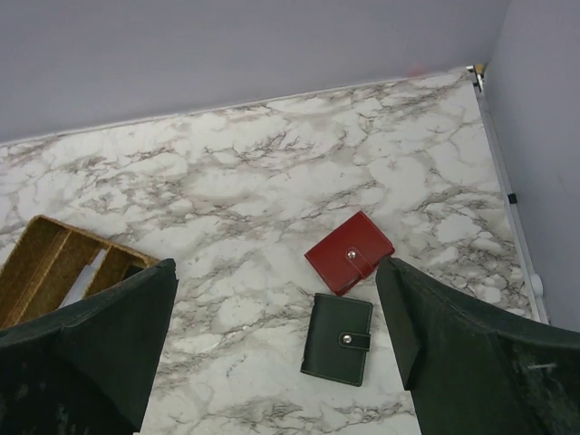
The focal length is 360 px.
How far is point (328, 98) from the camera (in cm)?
62.3
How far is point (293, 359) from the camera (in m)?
0.476
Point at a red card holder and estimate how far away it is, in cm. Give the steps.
Pixel: (347, 256)
Edge pixels: (321, 277), (379, 230)
Size in the image = sqrt((379 - 321)**2 + (277 - 230)**2) = 75 px
Actual size ~ 10.3 cm
Distance from the camera = focal length * actual size / size in the image = 360 * 10.3 / 75 = 49.4 cm
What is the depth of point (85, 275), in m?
0.583
